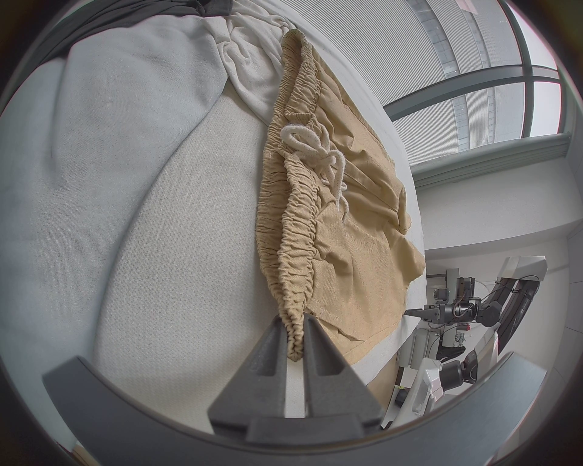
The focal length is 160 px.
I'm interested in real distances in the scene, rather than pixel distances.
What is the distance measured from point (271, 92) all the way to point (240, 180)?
0.107 m

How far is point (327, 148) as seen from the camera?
0.117 metres

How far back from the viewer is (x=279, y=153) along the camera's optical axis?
0.362 ft

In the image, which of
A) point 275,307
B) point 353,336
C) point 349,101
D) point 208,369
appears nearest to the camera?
point 208,369

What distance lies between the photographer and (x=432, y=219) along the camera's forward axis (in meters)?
1.465

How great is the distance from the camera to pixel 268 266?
99mm

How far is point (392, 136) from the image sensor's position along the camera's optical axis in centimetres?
63.5

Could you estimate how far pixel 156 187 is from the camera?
69 millimetres

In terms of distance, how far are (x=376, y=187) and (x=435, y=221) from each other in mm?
2015

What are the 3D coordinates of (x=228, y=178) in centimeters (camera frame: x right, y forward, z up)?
(-4.2, 9.9, 3.7)

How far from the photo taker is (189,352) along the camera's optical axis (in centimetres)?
6.5

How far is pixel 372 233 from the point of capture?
0.731 feet

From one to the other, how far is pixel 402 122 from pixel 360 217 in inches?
59.58

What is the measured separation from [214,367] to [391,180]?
271 millimetres

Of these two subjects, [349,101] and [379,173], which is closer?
[379,173]

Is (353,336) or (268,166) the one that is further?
(353,336)

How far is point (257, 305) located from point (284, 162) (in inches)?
4.06

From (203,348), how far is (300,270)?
74 mm

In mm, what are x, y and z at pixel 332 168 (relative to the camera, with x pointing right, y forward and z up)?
(35, 126, 56)

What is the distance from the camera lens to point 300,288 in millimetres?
87

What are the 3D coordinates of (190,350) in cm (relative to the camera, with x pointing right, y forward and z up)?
(-5.6, 6.6, -6.5)

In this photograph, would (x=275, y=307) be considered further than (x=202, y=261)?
Yes

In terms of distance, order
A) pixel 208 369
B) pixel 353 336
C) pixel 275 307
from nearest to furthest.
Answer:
pixel 208 369
pixel 275 307
pixel 353 336
